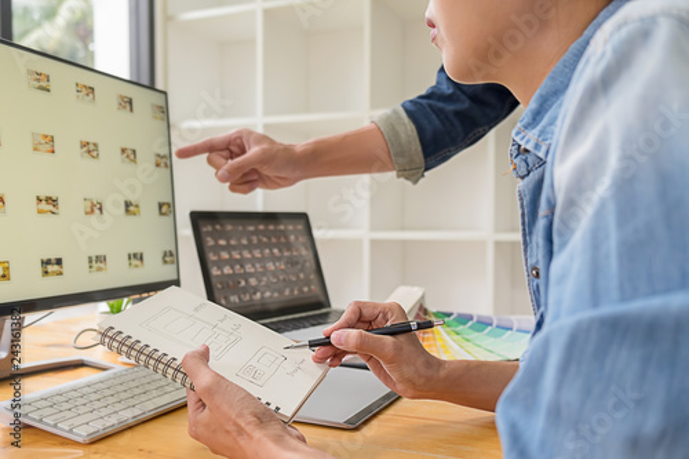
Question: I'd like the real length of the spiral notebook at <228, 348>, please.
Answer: 19.0 cm

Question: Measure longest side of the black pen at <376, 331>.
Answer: 13.8 cm

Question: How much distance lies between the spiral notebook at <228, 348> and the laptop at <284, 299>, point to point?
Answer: 40.4 cm

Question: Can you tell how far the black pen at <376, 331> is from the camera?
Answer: 78.1 cm

